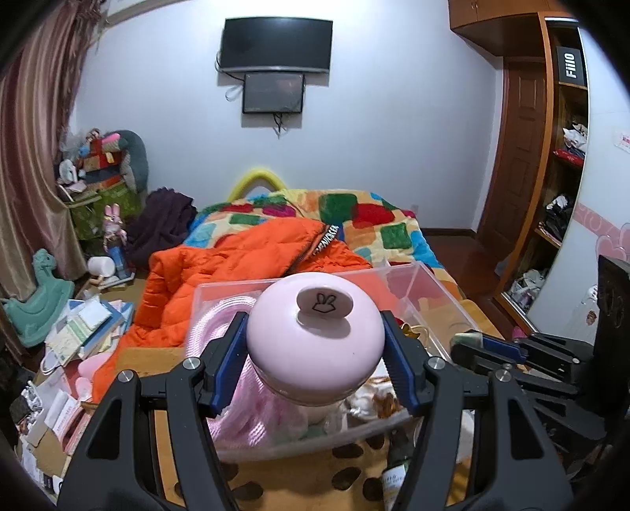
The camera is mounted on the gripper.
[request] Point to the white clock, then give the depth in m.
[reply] I don't see a white clock.
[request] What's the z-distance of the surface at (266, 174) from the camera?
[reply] That's 1.63m.
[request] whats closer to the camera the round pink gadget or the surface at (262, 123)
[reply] The round pink gadget is closest.
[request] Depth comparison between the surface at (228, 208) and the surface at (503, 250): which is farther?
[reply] I think the surface at (503, 250).
